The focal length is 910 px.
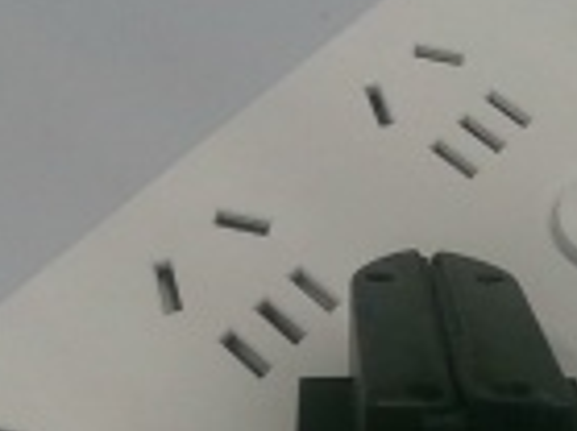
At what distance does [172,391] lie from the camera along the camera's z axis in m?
0.113

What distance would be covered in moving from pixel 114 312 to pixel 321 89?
46 mm

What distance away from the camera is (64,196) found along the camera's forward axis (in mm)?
165

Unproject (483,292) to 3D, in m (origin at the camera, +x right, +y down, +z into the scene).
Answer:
(0.020, 0.008, 0.091)

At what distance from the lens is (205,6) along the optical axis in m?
0.188

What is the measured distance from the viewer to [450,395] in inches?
2.98

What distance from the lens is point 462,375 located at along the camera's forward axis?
0.254 feet

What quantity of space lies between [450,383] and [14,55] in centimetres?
13.2

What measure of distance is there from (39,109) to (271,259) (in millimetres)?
74

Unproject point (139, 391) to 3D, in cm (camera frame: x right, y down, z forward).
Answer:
(-1.9, 2.2, 11.3)

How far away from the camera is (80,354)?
11.5cm

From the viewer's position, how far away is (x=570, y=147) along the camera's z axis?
13.2 cm

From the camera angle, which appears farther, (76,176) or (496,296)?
(76,176)

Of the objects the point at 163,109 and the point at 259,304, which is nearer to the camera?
the point at 259,304

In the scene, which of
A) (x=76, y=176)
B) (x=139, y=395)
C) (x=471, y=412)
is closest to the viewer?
(x=471, y=412)

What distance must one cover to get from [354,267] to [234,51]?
0.244 feet

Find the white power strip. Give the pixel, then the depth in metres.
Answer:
(280, 317), 0.118 metres

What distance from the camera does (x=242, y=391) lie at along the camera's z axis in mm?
113
